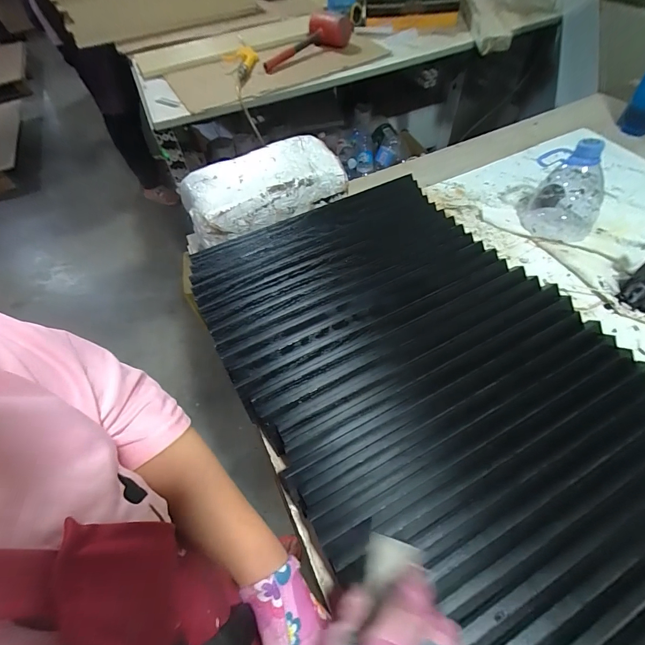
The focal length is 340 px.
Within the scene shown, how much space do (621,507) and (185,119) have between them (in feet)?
4.16

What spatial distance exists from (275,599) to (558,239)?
1.915 ft

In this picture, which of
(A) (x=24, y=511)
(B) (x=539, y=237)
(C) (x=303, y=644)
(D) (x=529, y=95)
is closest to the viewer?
(A) (x=24, y=511)

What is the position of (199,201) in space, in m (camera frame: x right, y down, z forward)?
(-0.182, -0.177, 0.510)

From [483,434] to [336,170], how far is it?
431 mm

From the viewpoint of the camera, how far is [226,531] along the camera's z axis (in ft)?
0.92

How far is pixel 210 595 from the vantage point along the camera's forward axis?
26.8cm

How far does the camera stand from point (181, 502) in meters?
0.29

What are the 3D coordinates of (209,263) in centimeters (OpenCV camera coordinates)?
(-16.7, -8.6, 50.9)

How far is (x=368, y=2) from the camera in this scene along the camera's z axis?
118.3 centimetres

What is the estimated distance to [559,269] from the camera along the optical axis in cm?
52.3

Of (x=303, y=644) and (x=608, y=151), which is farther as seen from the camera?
(x=608, y=151)

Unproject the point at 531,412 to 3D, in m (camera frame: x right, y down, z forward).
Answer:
(0.214, 0.093, 0.353)

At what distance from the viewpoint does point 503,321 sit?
0.42 metres

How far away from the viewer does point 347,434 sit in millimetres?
356

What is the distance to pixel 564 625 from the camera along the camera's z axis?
260mm

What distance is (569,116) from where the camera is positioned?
762 mm

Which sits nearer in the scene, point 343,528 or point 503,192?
point 343,528

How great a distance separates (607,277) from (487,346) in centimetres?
25.0

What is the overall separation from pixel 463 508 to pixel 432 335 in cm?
18.4

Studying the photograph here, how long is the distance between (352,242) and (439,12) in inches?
43.90

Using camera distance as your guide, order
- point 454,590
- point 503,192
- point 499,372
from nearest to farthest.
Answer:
point 454,590 → point 499,372 → point 503,192

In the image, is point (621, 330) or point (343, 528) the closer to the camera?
point (343, 528)
